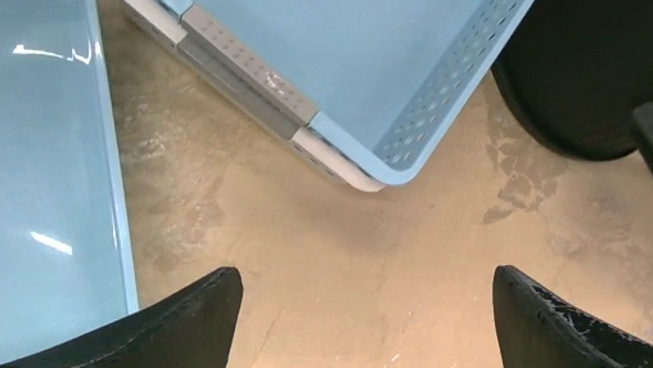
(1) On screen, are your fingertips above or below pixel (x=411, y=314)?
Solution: above
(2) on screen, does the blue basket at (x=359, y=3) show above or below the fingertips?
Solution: above
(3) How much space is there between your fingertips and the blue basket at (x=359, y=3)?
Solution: 11.3 inches
